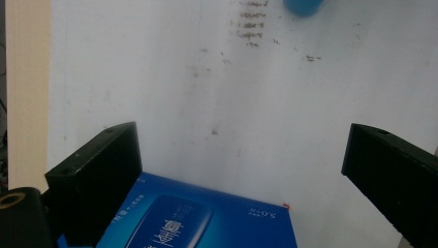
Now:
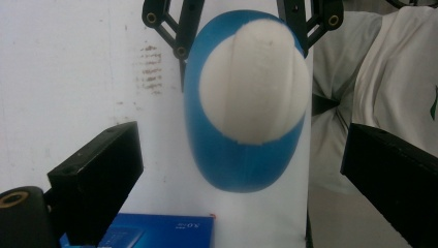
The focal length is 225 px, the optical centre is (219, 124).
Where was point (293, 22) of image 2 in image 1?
moved
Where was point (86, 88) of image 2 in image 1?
[165, 24]
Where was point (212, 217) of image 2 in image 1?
[285, 208]
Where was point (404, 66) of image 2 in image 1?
out of view
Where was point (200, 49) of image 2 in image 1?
moved
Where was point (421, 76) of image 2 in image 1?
out of view
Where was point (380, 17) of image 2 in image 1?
out of view
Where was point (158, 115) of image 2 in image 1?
[249, 73]
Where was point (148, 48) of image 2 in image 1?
out of view
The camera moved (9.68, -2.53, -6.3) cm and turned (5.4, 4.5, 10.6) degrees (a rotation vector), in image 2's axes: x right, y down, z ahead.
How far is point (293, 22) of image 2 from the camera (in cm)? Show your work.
In image 1: it moved, so can't triangulate
Depth ~ 11.7 cm
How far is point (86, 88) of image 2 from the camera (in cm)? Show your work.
In image 1: (165, 24)
Lens distortion: small
With the camera's turn undone = (165, 24) rotated by (-5.4, -4.5, -10.6) degrees = (133, 59)
Disparity in x = 133 - 86 = 47 px
Pixels from centre = 133 - 219 = -86 px
Depth = (focal length * move right - pixels from centre * move ahead) / disparity = (225 * 9.68 - (-86) * (-6.3)) / 47 = (2178 - 541.8) / 47 = 1636.2 / 47 = 34.8 cm
